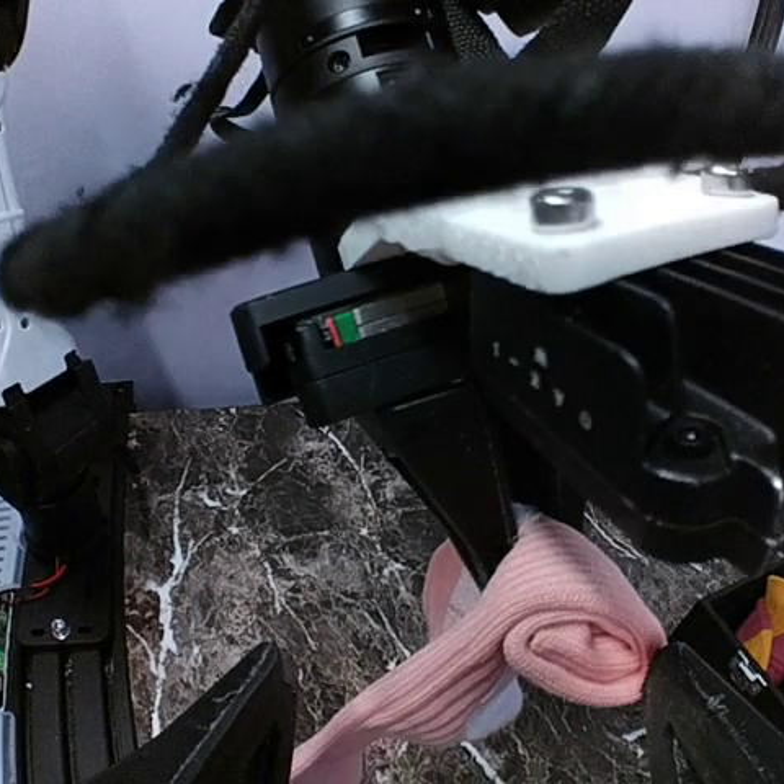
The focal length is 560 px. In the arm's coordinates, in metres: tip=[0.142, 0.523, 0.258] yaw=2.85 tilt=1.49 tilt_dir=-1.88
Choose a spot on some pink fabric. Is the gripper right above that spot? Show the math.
Pink fabric: pixel (561, 621)
Spot straight below the gripper: (472, 677)
Offset right in the image ≈ 0.016 m
Offset up in the image ≈ 0.010 m
Image right, in the arm's axes = (cos(yaw), sin(yaw)) = (cos(2.85), sin(2.85)) = (-0.958, 0.287)
Image up, in the arm's axes = (-sin(yaw), cos(yaw)) = (-0.287, -0.958)
Move = offset right * image right + offset up * image up = 0.016 * (-0.958, 0.287) + 0.010 * (-0.287, -0.958) = (-0.018, -0.005) m
New position = tip + move = (0.142, 0.523) + (-0.018, -0.005) = (0.124, 0.518) m
Length of the move = sqrt((-0.018)^2 + (-0.005)^2) = 0.019 m
Lined up (within 0.02 m)? 0.019 < 0.02, so yes
